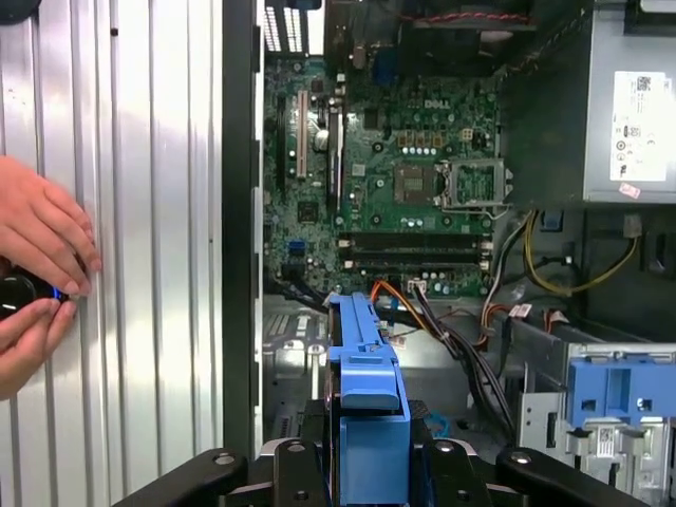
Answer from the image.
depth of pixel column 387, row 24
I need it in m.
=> 0.349
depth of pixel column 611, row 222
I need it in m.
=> 0.418
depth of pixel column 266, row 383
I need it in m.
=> 0.460
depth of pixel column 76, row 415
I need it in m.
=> 0.459
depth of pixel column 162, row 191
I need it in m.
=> 0.448
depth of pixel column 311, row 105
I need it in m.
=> 0.427
